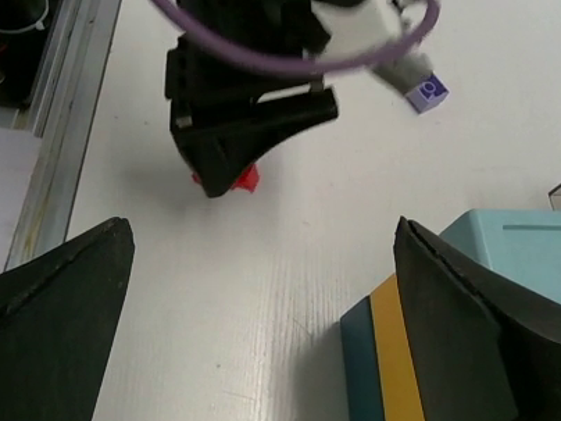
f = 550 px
### In this picture, how far from the camera is pixel (388,188)? Reply in plain English.
0.527 m or so.

### What's the straight distance from pixel (143,70) over to pixel (325,93)? Reply in plain English.
That's roughly 0.273 m.

### Find the distance between pixel (497,159) and the camera. Reply in plain English.
Its depth is about 0.564 m.

### Need the farther of pixel (140,364) and pixel (410,95) from the camera. Reply in plain English.
I'd go with pixel (410,95).

### Is pixel (325,93) out past 0.65 m from the camera? Write 1 for yes and 0 for no.
0

